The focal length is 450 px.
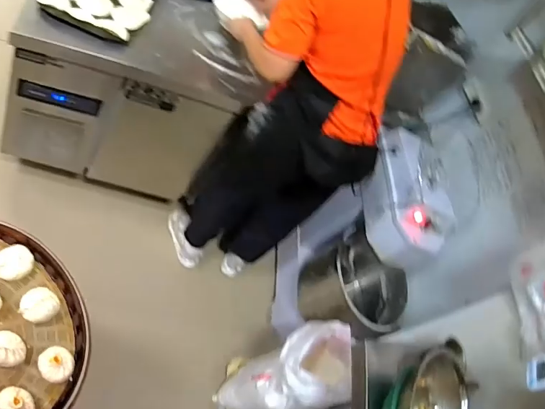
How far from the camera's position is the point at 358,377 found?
112.5 centimetres

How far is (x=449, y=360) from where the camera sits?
1.114 metres

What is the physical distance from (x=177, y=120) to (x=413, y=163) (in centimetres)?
85.6

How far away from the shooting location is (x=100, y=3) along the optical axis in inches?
45.20

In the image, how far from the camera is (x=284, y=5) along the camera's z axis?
986 millimetres

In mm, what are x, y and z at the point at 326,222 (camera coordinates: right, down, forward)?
(227, 74, 1857)

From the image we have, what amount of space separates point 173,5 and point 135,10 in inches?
6.52

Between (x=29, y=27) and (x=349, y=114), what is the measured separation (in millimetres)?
885

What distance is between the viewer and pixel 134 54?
3.734 feet

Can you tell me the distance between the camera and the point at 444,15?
1.834 m

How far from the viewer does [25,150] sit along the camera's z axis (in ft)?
4.593

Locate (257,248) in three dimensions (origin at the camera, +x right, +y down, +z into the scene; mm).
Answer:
(-62, 180, 1850)

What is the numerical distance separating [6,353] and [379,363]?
1089 millimetres

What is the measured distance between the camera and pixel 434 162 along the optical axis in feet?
5.362

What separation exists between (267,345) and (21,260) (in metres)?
1.364

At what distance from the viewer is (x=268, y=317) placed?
196.7 centimetres

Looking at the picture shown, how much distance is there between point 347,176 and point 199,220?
2.273 ft

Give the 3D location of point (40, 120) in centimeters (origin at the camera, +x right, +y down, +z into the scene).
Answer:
(-73.6, -27.6, 127.0)
